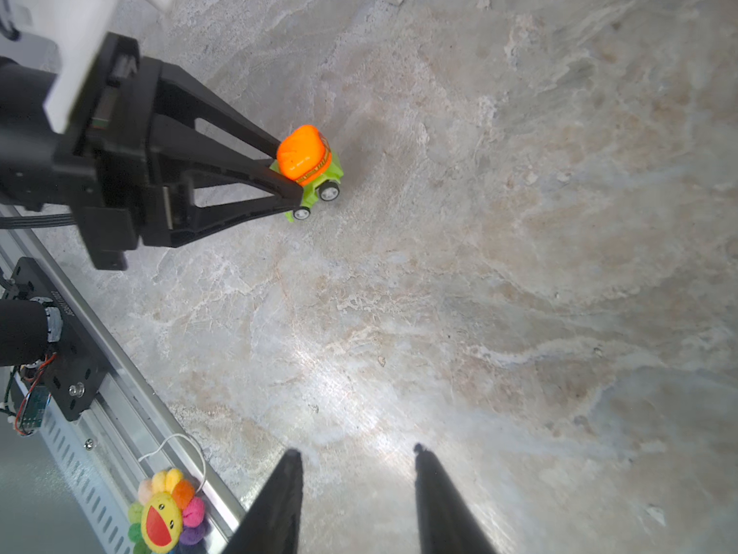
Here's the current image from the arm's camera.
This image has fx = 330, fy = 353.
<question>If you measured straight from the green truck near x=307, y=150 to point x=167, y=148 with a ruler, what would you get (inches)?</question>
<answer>2.7 inches</answer>
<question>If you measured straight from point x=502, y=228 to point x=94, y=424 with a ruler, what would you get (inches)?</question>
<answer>15.6 inches</answer>
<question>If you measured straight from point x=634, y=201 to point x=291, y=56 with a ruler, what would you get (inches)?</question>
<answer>10.3 inches</answer>
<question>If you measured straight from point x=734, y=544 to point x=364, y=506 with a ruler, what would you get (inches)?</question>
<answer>7.2 inches</answer>
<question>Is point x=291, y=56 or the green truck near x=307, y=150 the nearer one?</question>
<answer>the green truck near x=307, y=150</answer>
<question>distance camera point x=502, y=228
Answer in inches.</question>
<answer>8.0 inches</answer>
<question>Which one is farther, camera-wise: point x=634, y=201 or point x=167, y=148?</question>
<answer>point x=634, y=201</answer>
